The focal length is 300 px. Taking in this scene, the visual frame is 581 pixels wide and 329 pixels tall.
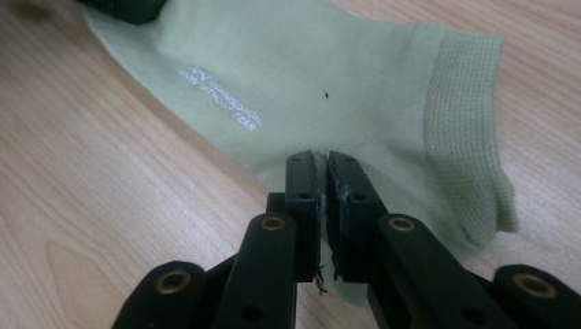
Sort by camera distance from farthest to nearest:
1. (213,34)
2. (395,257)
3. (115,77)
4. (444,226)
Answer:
(115,77)
(213,34)
(444,226)
(395,257)

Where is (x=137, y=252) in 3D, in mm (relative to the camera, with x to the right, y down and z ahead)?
(-63, 37, 122)

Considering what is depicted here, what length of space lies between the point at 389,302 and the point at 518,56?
0.361 ft

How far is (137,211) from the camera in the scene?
12.6cm

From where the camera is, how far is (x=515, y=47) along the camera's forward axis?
0.380 ft

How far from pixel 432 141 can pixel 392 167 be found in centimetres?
2.5

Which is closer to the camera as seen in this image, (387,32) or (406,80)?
(406,80)

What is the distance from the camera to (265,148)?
102mm

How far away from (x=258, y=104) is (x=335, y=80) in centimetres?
3.7

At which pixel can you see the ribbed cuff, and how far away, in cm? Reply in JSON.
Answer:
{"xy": [466, 129], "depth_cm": 10.4}

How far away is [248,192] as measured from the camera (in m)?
0.12

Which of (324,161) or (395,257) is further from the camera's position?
(324,161)

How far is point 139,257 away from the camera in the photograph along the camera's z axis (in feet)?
0.40

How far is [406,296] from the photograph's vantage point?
0.06 metres

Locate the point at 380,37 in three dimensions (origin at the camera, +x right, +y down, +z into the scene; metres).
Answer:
(0.037, -0.052, 0.122)

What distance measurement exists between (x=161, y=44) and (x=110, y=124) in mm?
43

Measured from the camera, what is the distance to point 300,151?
10.0 centimetres

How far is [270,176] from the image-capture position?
106mm
